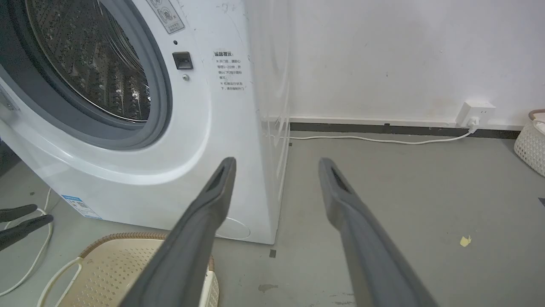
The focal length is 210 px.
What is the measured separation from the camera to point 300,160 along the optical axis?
79.0 cm

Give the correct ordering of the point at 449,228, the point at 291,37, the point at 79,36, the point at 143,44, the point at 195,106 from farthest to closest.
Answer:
the point at 291,37 → the point at 449,228 → the point at 79,36 → the point at 195,106 → the point at 143,44

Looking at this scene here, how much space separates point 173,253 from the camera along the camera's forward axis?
6.2cm

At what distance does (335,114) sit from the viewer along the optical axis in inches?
33.20

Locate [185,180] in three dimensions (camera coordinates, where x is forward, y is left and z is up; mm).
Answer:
(404, 167, -57)

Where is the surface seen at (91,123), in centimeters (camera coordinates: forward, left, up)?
(43.0, 37.9, 5.6)

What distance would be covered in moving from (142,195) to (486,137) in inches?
48.19

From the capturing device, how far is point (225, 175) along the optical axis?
0.10m

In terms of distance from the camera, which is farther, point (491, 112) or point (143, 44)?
point (491, 112)

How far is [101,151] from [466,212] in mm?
959

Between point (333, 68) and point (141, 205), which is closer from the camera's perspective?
point (141, 205)

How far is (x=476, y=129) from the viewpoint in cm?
78.8

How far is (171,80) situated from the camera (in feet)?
0.96

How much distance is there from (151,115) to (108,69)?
26.1cm

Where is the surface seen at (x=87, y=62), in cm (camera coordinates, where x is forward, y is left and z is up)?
(45.2, 41.1, 19.8)

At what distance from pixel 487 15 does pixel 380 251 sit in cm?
89.5

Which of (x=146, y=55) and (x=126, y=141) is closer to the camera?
(x=146, y=55)

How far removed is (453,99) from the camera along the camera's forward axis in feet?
2.40

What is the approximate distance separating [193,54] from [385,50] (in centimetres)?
65.9

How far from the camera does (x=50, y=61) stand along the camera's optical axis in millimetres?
404

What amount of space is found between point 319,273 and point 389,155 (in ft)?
1.67

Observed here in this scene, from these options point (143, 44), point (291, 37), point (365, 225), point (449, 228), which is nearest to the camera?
point (365, 225)

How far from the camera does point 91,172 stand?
45.6 cm
